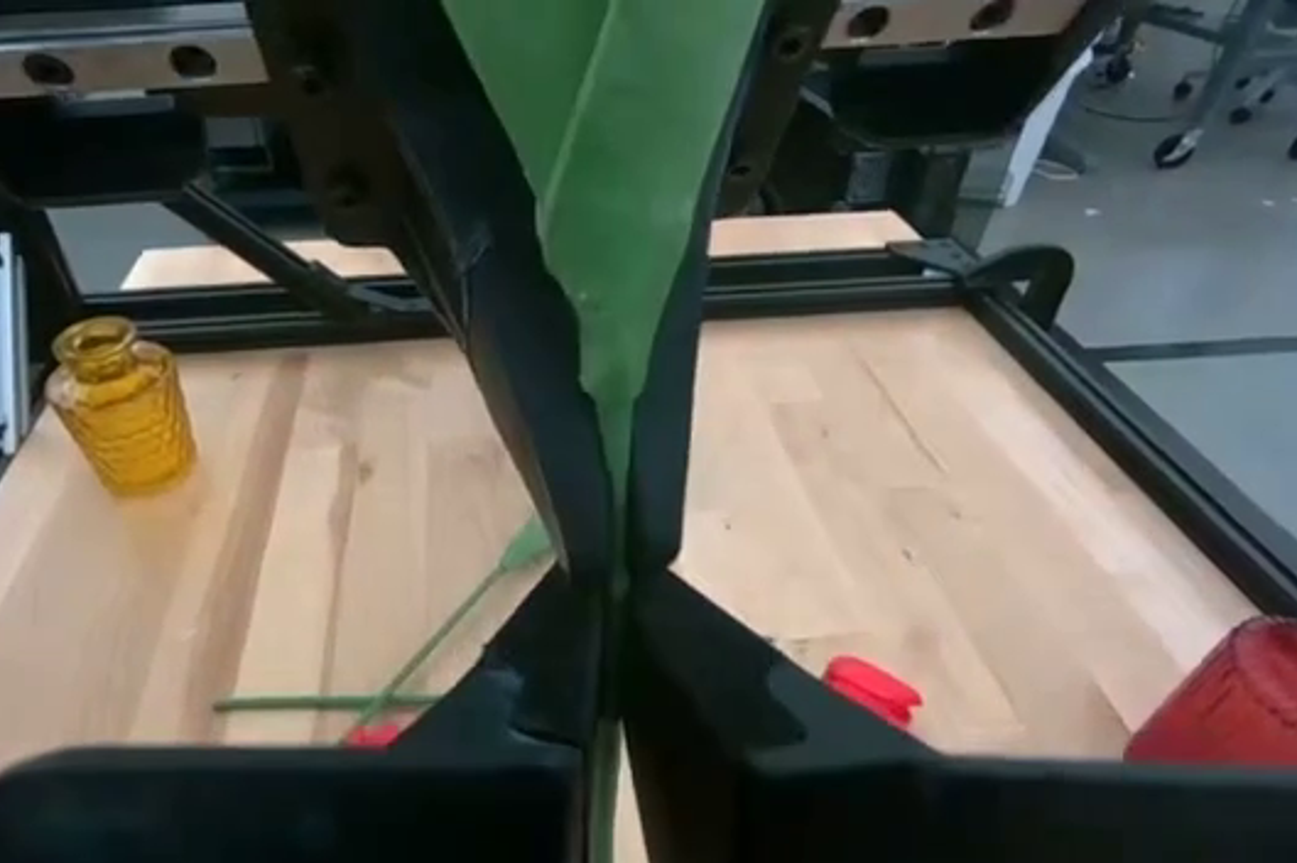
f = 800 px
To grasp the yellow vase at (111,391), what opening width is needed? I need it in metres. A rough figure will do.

0.07 metres

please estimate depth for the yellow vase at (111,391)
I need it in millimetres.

460 millimetres

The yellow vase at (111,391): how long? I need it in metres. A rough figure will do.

0.11 metres

